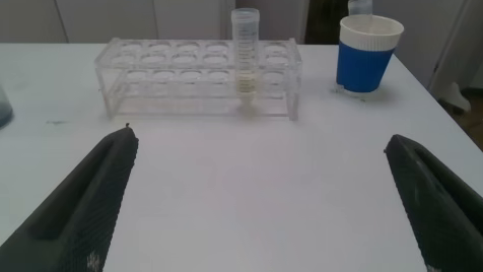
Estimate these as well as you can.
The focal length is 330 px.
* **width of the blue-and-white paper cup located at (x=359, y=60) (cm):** 6
